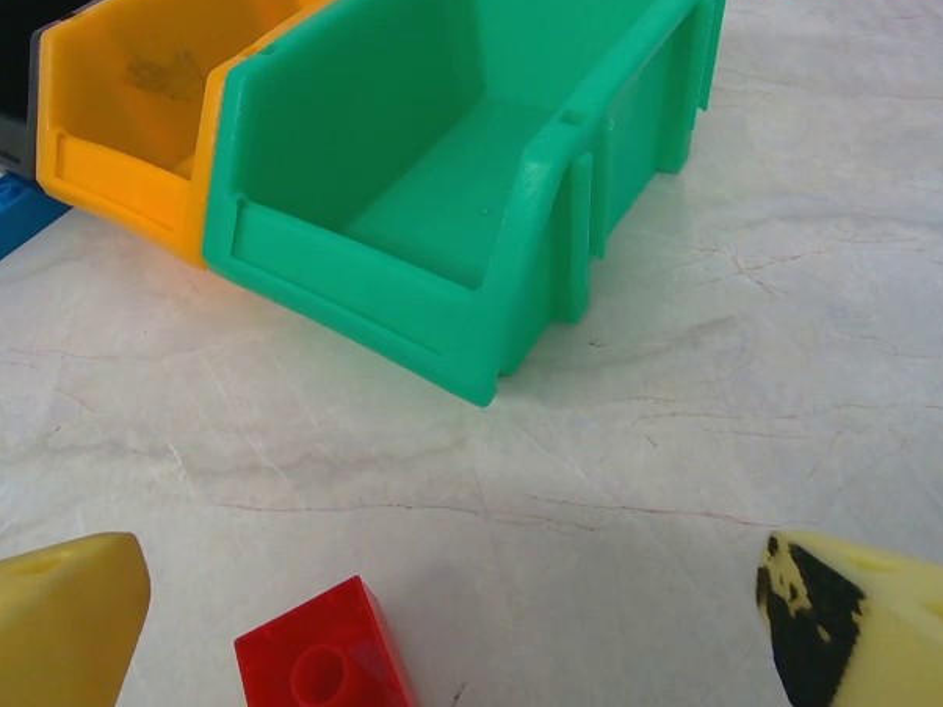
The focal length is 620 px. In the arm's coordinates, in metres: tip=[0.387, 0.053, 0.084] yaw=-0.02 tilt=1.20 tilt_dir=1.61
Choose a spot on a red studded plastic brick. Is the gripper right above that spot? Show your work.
Red studded plastic brick: pixel (326, 668)
Going straight down, the gripper lands at: (496, 683)
Error right in the image ≈ -0.036 m
Error up in the image ≈ 0.000 m
Image right, in the arm's axes = (cos(yaw), sin(yaw)) = (cos(-0.02), sin(-0.02)) = (1.000, -0.020)
Image up, in the arm's axes = (-sin(yaw), cos(yaw)) = (0.020, 1.000)
Move = error right * image right + error up * image up = -0.036 * (1.000, -0.020) + 0.000 * (0.020, 1.000) = (-0.036, 0.001) m
Target = tip + move = (0.387, 0.053) + (-0.036, 0.001) = (0.351, 0.054) m
Length of the move = sqrt((-0.036)^2 + 0.001^2) = 0.036 m
Lined up (within 0.02 m)? 0.036 >= 0.02, so no
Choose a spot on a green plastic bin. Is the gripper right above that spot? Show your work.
Green plastic bin: pixel (466, 160)
Going straight down, the gripper lands at: (496, 683)
Error right in the image ≈ -0.001 m
Error up in the image ≈ 0.208 m
Image right, in the arm's axes = (cos(yaw), sin(yaw)) = (cos(-0.02), sin(-0.02)) = (1.000, -0.020)
Image up, in the arm's axes = (-sin(yaw), cos(yaw)) = (0.020, 1.000)
Move = error right * image right + error up * image up = -0.001 * (1.000, -0.020) + 0.208 * (0.020, 1.000) = (0.003, 0.208) m
Target = tip + move = (0.387, 0.053) + (0.003, 0.208) = (0.390, 0.261) m
Length of the move = sqrt(0.003^2 + 0.208^2) = 0.208 m
Lined up (within 0.02 m)? 0.208 >= 0.02, so no
